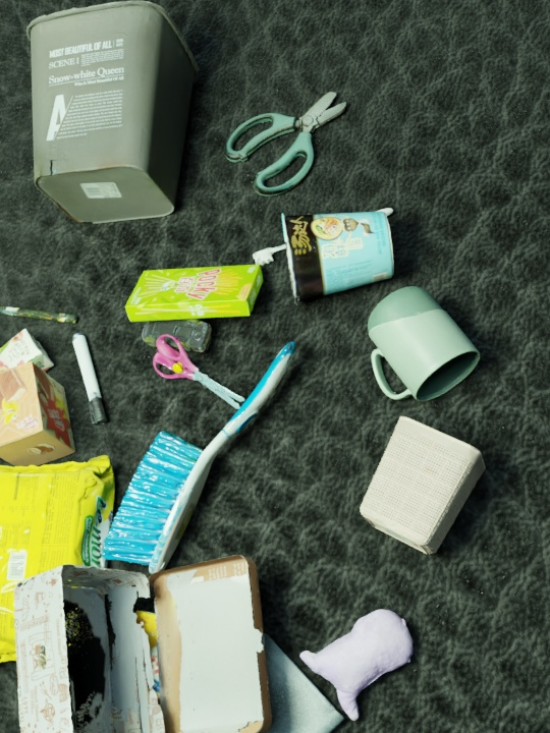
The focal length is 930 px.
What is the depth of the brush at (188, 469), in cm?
107.4
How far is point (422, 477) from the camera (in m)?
0.924
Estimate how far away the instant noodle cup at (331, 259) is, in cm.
109.4
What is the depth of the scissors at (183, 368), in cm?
111.8
